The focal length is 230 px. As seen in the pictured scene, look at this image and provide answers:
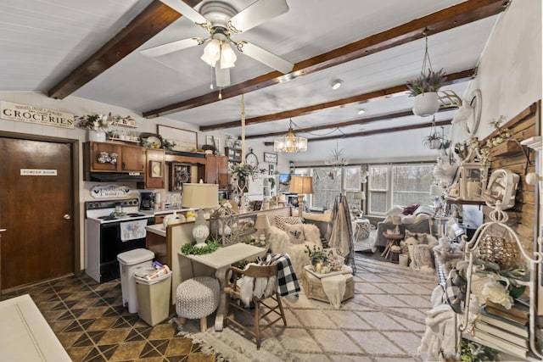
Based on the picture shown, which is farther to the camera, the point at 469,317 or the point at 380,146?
the point at 380,146

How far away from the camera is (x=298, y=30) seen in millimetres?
1986

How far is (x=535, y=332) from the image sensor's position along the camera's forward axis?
3.16 feet

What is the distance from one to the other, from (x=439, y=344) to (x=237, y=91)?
316cm

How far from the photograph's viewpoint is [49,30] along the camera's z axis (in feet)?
5.85

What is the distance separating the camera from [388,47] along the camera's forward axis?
204 centimetres

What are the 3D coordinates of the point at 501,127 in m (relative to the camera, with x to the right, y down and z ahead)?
(1.67, -0.39, 1.65)

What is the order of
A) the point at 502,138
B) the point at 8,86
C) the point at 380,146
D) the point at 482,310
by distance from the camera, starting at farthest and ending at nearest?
the point at 380,146, the point at 8,86, the point at 502,138, the point at 482,310

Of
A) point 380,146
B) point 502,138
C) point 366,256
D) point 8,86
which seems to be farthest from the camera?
point 380,146

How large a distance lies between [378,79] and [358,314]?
9.60ft

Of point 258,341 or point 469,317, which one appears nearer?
point 469,317

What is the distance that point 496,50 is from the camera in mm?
1933

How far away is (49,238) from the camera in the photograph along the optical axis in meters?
3.43

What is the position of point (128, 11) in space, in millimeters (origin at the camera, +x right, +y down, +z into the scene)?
(-1063, -1262, 1690)

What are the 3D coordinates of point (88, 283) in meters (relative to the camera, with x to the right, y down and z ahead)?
(-2.71, 1.52, 3.36)

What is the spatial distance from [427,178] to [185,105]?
6851 millimetres

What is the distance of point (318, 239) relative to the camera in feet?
12.5

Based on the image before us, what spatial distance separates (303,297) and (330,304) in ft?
1.17

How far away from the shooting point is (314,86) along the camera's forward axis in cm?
322

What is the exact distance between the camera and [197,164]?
533 centimetres

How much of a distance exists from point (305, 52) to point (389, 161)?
598cm

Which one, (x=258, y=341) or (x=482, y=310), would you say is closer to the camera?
(x=482, y=310)

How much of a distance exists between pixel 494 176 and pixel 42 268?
534 cm
